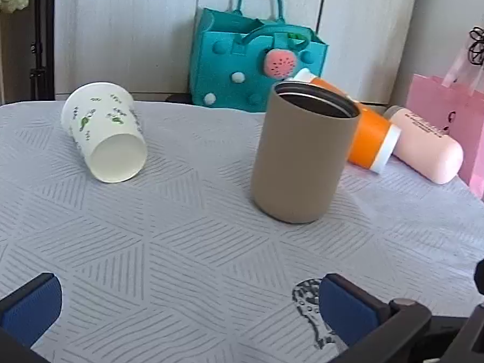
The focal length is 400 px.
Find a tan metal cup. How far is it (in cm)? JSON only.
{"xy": [311, 123], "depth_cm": 27.3}
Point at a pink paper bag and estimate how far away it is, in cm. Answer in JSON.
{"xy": [457, 104], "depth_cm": 82.1}
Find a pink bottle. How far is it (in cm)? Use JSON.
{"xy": [424, 148], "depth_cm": 41.7}
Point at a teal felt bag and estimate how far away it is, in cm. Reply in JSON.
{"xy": [233, 43], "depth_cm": 78.7}
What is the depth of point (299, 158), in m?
0.291
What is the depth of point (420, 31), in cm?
103.0
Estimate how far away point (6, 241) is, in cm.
26.7
